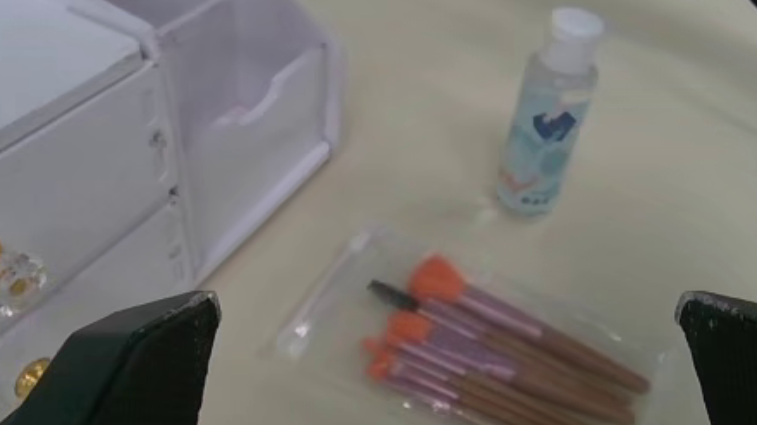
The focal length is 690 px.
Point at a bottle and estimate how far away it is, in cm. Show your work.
Position in the image: (561, 74)
Edge pixels: (516, 212), (583, 10)
Apparent span = sqrt((583 - 516)^2 + (212 - 10)^2) = 213 px
Real span: about 9.7 cm
Depth = focal length * real span / apparent span = 690 * 9.7 / 213 = 31.4 cm
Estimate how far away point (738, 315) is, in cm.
8.5
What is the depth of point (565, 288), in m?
0.312
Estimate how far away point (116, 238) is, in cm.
22.5
